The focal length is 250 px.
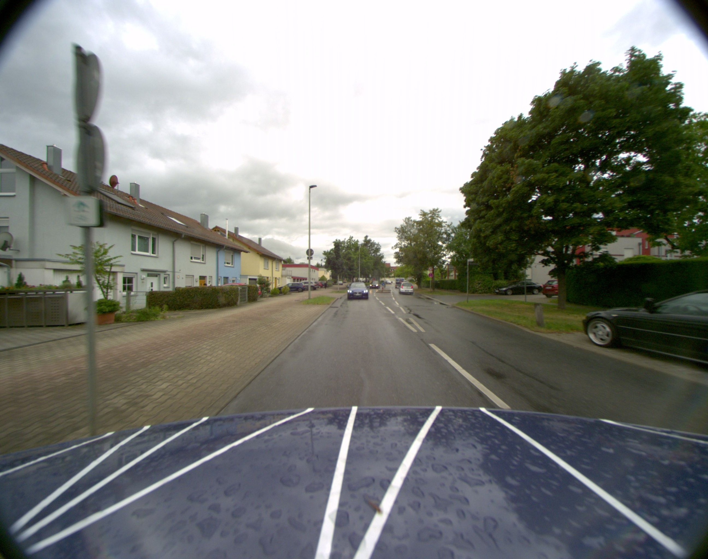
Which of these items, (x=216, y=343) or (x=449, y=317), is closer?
(x=216, y=343)

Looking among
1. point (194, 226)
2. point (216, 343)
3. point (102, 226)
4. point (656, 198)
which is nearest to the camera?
point (216, 343)

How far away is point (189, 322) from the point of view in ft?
30.8

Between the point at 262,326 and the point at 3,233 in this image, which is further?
the point at 3,233

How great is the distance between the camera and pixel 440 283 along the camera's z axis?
41070mm

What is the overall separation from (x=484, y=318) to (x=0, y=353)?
14006mm

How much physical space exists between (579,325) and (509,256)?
4972 mm

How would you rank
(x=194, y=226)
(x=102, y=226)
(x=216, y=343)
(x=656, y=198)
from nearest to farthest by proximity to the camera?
(x=216, y=343)
(x=656, y=198)
(x=102, y=226)
(x=194, y=226)

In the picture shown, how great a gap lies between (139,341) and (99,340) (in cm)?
108

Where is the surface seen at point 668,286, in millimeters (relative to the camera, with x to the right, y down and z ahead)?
(13181, 164, 10476)

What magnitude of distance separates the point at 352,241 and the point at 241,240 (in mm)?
25379

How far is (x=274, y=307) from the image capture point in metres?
14.6

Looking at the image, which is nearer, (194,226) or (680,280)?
(680,280)

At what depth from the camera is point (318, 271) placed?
77158mm

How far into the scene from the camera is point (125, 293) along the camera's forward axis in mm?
12847

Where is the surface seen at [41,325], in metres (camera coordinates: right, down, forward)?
(-10.39, 1.44, 8.22)

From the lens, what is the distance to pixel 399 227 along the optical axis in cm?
4179

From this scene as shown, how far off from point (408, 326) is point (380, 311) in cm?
400

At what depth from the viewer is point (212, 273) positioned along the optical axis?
22.3 meters

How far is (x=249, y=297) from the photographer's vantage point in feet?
54.2

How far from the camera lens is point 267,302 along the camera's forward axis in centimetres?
1712

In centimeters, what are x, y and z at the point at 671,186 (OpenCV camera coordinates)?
(1150, -348, 904)

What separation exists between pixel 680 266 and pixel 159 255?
26.9m
